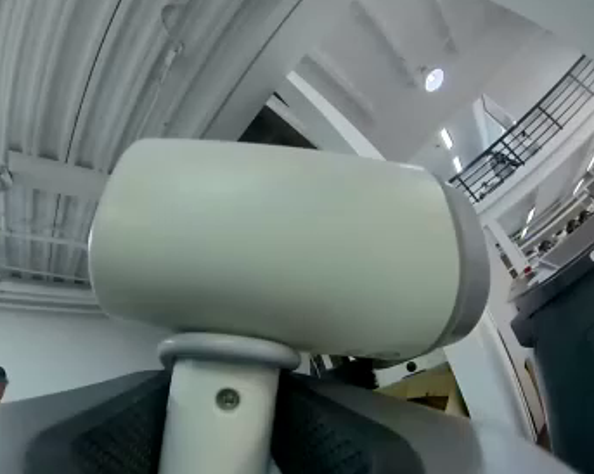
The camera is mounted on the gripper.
farther target (the point at [189, 165], the point at [101, 170])	the point at [101, 170]
farther target (the point at [336, 35], the point at [355, 206])	the point at [336, 35]
line length the point at [234, 471] to the barrel located at [286, 274]	6 centimetres
the barrel located at [286, 274] camera depth	7 centimetres
